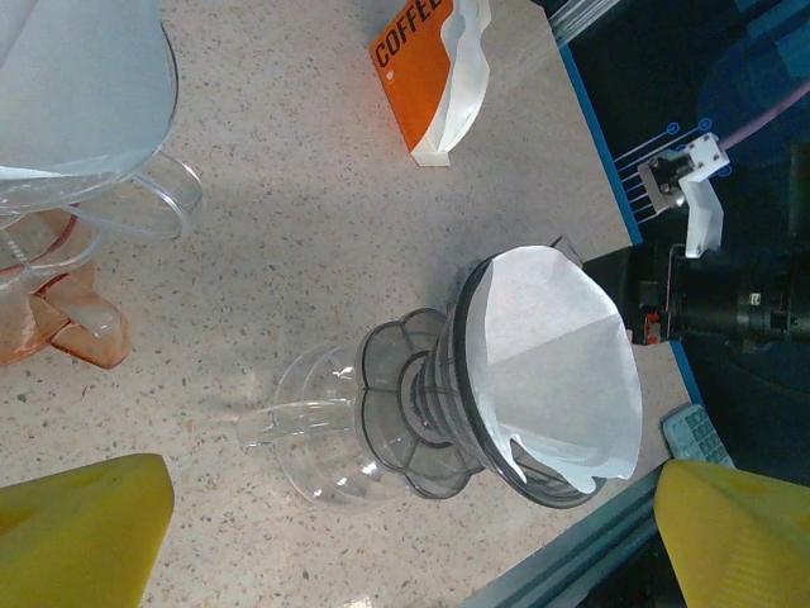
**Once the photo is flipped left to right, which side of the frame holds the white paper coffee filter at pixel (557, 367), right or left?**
left

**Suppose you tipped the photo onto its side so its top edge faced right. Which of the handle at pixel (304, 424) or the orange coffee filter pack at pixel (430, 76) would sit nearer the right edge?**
the orange coffee filter pack

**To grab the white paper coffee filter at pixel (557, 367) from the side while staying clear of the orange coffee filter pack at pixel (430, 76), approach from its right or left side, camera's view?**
right

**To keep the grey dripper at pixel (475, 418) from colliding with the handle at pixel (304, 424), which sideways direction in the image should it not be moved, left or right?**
left

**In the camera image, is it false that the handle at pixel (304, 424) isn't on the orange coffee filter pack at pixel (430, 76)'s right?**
no

